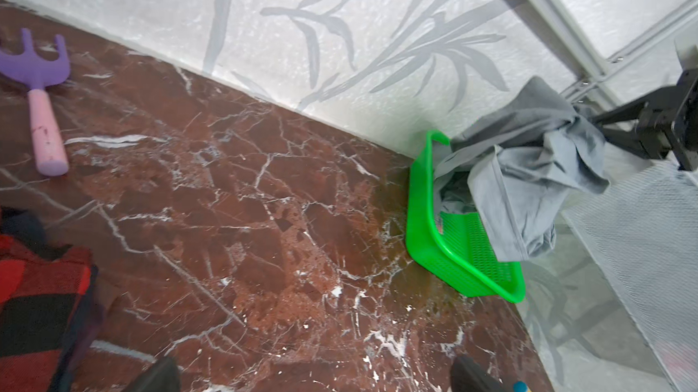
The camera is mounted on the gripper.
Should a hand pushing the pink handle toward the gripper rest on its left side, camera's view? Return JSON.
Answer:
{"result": "yes"}
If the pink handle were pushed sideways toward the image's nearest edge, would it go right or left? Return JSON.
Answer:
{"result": "left"}
